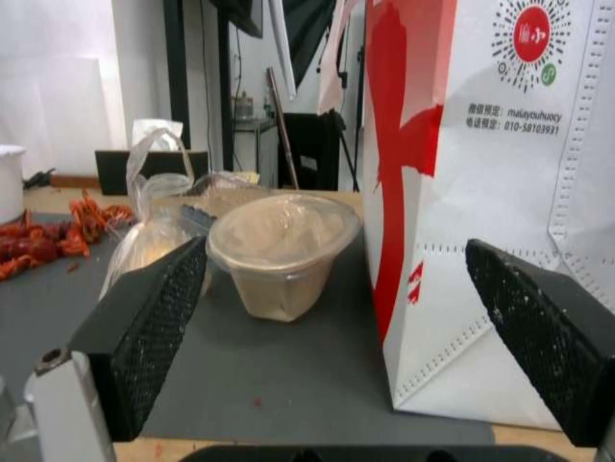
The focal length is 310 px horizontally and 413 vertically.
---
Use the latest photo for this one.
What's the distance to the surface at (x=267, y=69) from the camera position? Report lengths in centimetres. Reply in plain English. About 275.8 cm from the camera.
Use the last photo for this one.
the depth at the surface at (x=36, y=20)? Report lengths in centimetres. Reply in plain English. Roughly 74.6 cm from the viewpoint.
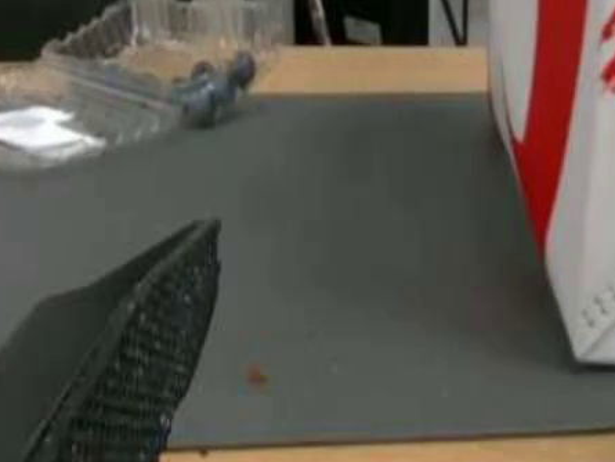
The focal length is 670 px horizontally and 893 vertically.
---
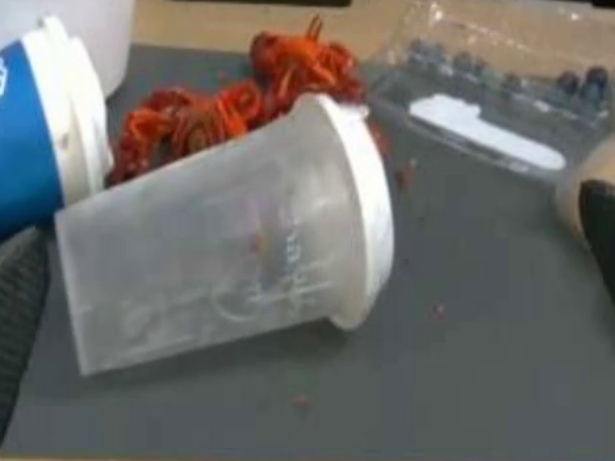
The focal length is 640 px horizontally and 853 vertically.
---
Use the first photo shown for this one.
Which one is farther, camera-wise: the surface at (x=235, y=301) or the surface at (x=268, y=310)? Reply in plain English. That would be the surface at (x=235, y=301).
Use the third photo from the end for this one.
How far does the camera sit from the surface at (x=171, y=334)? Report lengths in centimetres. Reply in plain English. Depth: 9.1 cm.
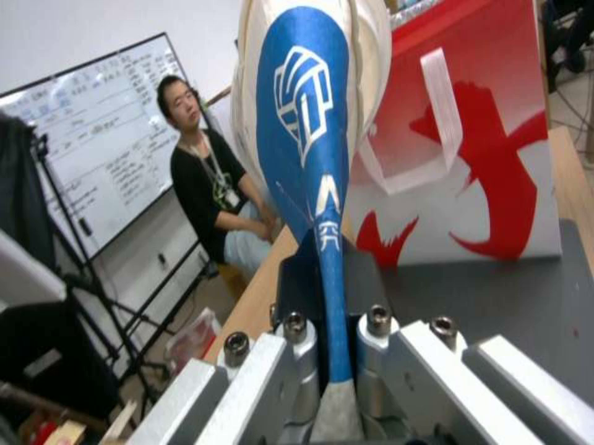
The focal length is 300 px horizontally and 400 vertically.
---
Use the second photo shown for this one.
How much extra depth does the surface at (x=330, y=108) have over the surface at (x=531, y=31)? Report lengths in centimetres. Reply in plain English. 27.3 cm more distance.
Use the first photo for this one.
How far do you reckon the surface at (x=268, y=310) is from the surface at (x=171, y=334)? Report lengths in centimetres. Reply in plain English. About 21.6 cm.
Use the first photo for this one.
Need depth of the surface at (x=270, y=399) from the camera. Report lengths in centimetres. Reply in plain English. That's 24.2 cm.
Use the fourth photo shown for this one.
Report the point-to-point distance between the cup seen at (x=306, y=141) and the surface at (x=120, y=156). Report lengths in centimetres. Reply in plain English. Estimated: 247.2 cm.
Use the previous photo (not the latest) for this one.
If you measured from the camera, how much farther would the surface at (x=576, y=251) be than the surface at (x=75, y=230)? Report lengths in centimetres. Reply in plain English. The surface at (x=576, y=251) is farther by 15.4 cm.
